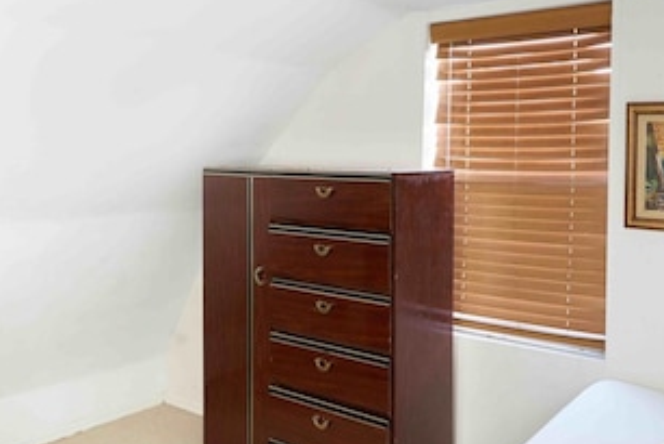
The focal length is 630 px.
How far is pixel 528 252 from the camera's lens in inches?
92.7

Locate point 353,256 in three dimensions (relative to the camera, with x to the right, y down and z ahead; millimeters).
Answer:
(84, 115, 2203)

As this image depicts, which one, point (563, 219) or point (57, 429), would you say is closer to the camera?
point (563, 219)

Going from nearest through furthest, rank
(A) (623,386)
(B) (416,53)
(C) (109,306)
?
(A) (623,386) < (B) (416,53) < (C) (109,306)

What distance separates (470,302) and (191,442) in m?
1.58

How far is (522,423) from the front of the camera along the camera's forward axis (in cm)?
235

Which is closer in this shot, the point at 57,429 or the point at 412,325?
the point at 412,325

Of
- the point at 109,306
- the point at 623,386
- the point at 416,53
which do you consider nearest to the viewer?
the point at 623,386

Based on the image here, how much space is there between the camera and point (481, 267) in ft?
8.16

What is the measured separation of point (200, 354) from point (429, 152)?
1.77 meters

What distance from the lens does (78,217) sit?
2.67m

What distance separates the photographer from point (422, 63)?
2.47 metres

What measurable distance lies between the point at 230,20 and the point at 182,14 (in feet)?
0.57

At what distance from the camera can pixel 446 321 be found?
2404 mm

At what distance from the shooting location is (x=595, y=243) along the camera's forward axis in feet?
7.17

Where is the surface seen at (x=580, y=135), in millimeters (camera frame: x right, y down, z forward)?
(903, -314, 2177)

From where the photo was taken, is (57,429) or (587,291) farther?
(57,429)

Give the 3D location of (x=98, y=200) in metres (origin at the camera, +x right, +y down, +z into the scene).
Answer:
(-0.92, -0.10, 2.64)

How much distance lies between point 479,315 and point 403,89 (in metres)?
0.96

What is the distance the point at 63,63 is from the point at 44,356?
1.64 meters

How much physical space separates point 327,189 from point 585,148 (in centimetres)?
94

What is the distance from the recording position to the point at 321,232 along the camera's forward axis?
2.29 metres

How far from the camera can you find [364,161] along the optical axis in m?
2.70
